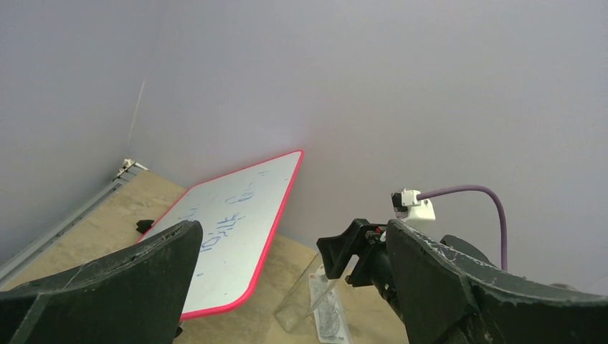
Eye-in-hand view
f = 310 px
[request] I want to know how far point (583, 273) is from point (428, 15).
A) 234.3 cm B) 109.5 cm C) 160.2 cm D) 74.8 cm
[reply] D
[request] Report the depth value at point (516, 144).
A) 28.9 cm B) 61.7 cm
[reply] B
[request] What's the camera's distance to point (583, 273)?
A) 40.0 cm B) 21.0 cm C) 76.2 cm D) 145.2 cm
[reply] C
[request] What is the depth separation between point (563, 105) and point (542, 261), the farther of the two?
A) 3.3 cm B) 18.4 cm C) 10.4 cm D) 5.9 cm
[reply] B
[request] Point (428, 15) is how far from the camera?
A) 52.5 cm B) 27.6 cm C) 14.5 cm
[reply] A
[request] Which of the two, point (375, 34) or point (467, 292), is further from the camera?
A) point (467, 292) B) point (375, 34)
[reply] B
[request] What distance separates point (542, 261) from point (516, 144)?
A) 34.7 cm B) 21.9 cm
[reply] A
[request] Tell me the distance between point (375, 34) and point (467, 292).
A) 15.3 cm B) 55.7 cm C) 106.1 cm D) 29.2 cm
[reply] B
